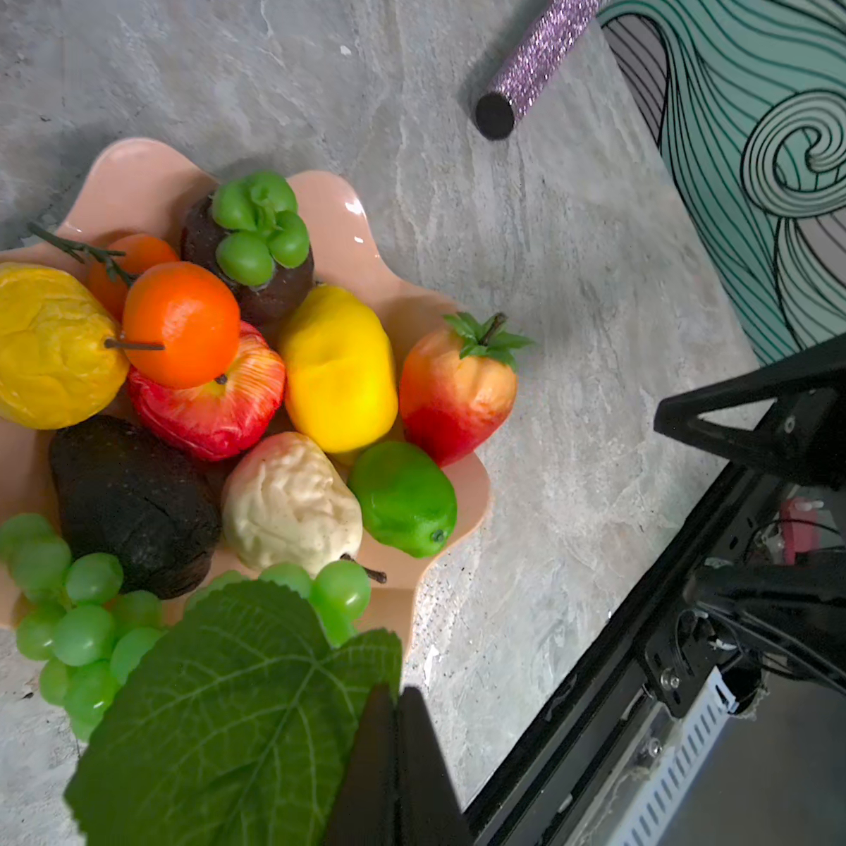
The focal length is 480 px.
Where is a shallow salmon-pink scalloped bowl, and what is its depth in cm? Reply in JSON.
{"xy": [142, 186], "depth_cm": 21.7}
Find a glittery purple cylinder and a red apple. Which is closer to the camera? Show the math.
Glittery purple cylinder: at (528, 68), depth ≈ 37.6 cm
Red apple: at (209, 421), depth ≈ 20.2 cm
Depths: 20.2 < 37.6
Closer to the camera: red apple
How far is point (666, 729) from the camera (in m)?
0.381
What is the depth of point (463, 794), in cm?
30.4
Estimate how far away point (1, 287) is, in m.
0.165
